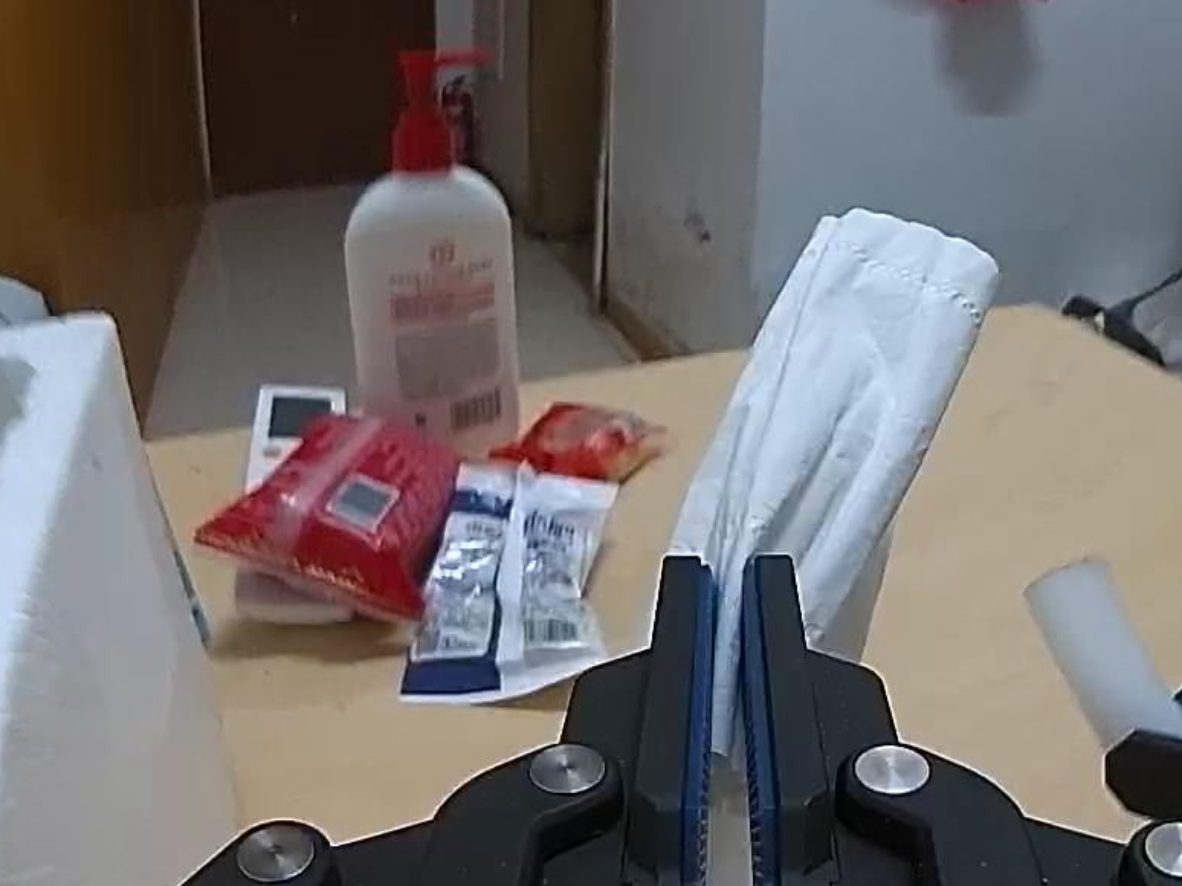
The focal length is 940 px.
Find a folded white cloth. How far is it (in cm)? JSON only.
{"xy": [846, 394], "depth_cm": 15.8}
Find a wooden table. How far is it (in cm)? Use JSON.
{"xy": [1175, 501], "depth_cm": 44.5}
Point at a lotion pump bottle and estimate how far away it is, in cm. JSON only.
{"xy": [429, 318], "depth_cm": 41.5}
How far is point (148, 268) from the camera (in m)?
2.162
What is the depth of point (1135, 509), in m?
0.437
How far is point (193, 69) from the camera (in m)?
3.233
